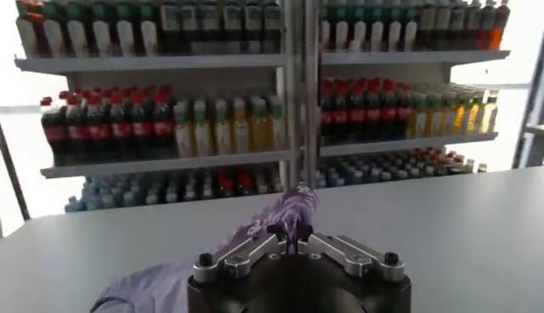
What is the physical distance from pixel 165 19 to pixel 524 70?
2.446m

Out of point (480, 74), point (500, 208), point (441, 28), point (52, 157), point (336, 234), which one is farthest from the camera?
point (480, 74)

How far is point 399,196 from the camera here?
567 mm

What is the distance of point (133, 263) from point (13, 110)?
1685 millimetres

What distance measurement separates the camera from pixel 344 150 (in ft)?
3.766

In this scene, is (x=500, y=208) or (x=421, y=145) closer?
(x=500, y=208)

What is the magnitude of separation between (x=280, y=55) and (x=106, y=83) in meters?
0.825

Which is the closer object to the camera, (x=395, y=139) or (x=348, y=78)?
(x=395, y=139)

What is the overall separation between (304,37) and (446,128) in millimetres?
794

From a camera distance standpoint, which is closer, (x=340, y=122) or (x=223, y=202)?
(x=223, y=202)

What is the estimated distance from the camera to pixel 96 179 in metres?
1.256

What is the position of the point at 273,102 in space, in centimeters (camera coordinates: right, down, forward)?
(-0.5, -22.1, 109.2)

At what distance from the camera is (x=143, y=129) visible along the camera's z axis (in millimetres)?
1008

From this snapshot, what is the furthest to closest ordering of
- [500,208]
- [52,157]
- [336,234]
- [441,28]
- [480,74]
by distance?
[480,74], [441,28], [52,157], [500,208], [336,234]

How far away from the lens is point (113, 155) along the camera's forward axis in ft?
3.346

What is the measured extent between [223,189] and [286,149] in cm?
30.5

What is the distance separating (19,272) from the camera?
0.371m

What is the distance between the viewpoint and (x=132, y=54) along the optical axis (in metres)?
0.964

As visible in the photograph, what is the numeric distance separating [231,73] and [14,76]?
3.702 feet

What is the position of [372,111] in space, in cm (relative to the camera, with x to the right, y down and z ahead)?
(40.9, -19.7, 116.1)

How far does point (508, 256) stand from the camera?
393 mm

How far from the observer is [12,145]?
1545mm

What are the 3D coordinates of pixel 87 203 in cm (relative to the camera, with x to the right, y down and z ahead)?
(-75.5, 17.9, 111.5)
